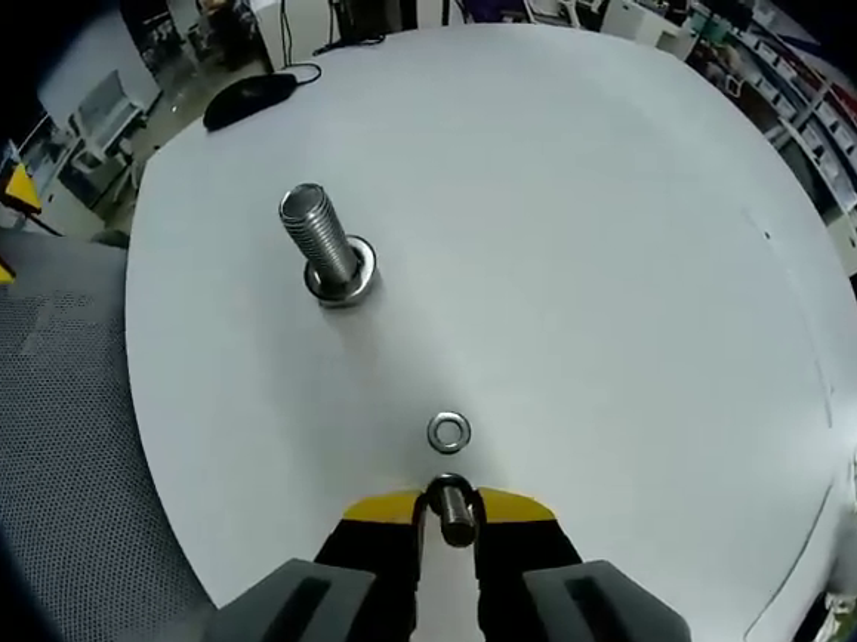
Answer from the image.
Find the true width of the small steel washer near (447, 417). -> around 0.8 inches
